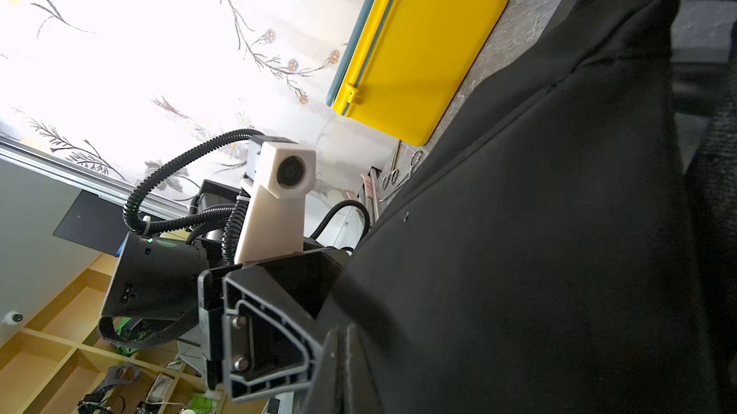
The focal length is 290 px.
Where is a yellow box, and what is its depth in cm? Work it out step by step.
Position in the image: (439, 3)
Opposite edges: (367, 18), (471, 64)
Size in pixels = sqrt((471 - 367)**2 + (64 - 18)**2) = 114 px
Real size ~ 14.3 cm
Depth = focal length * real size / size in pixels = 290 * 14.3 / 114 = 36.4 cm
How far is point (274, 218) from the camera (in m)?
0.188
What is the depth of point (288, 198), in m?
0.178
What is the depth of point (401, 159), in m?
0.501
